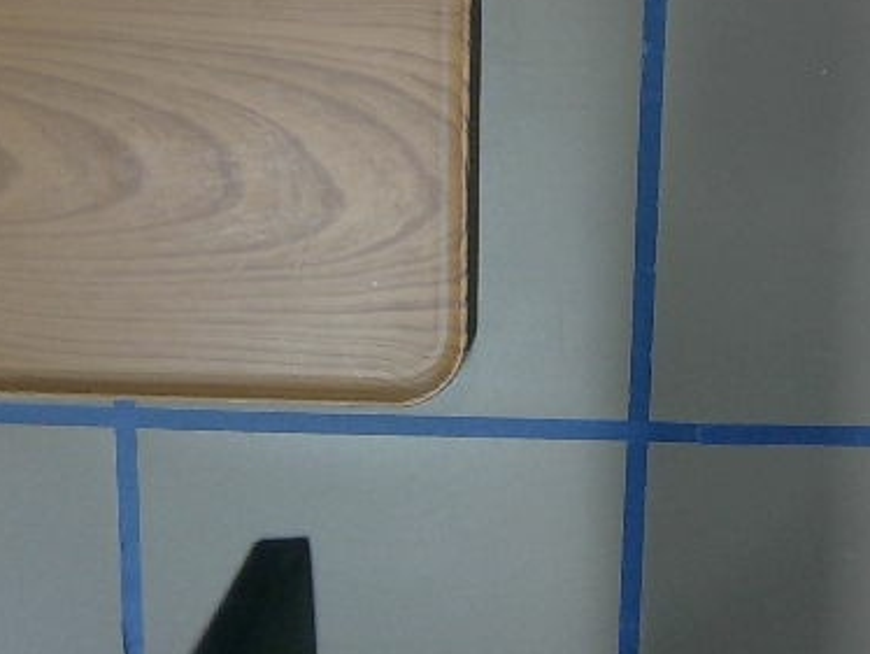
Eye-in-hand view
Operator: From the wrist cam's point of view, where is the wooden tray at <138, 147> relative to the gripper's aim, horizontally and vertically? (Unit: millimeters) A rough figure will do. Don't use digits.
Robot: left by one hundred ninety-nine millimetres, then up by thirty-four millimetres
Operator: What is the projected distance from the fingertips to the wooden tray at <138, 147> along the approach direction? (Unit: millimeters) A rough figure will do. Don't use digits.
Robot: three hundred thirty-two millimetres
